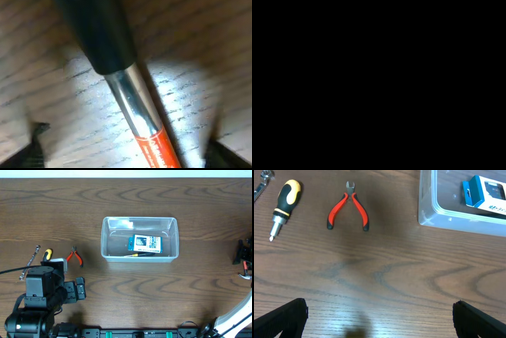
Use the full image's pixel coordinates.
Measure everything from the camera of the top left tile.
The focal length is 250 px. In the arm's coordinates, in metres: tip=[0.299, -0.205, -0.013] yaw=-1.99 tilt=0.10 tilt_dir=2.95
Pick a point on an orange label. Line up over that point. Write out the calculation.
Orange label: pixel (162, 163)
Where the gripper would land: (121, 155)
Error right in the image: about 0.014 m
Error up in the image: about 0.006 m (measured in the arm's xy plane; from this camera angle, the point appears below the landing spot)
Image right, in the arm's axes = (cos(yaw), sin(yaw)) = (cos(-1.99), sin(-1.99)) = (-0.407, -0.913)
Image up, in the arm's axes = (-sin(yaw), cos(yaw)) = (0.913, -0.407)
Move = error right * image right + error up * image up = 0.014 * (-0.407, -0.913) + 0.006 * (0.913, -0.407) = (0.000, -0.015) m
Target = tip + move = (0.299, -0.205) + (0.000, -0.015) = (0.299, -0.220) m
Distance to move = sqrt(0.000^2 + (-0.015)^2) = 0.015 m
Already lined up (within 0.02 m)? 0.015 < 0.02, so yes
